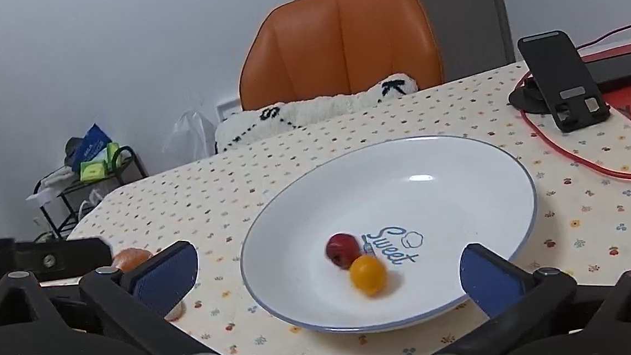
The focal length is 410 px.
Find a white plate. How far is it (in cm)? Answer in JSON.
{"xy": [425, 179], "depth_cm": 33.9}
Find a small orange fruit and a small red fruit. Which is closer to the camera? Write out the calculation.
Small orange fruit: at (368, 274), depth ≈ 25.4 cm
Small red fruit: at (341, 248), depth ≈ 28.4 cm
Compare the depths: 25.4 < 28.4
Answer: small orange fruit
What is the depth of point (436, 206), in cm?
31.2
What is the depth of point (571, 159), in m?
0.31
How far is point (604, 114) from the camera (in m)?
0.34
